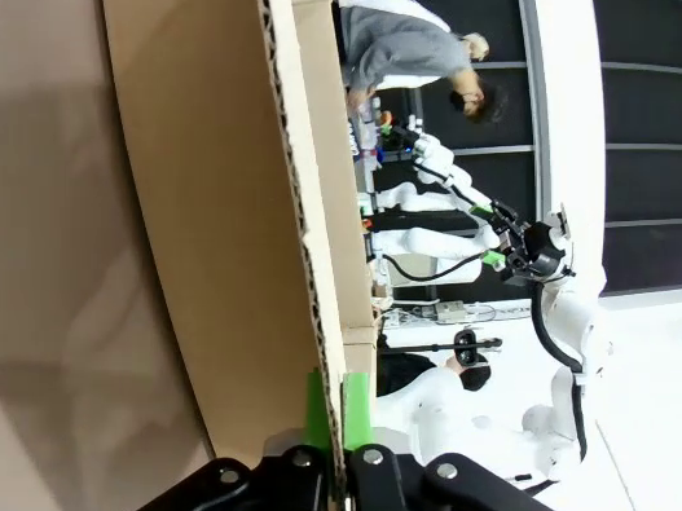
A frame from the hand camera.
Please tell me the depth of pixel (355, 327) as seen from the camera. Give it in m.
0.533

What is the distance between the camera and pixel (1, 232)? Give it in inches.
5.4

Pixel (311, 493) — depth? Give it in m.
0.097

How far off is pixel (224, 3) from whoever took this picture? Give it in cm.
16.3

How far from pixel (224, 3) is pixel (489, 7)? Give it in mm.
4773

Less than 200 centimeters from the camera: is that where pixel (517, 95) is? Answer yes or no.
No.

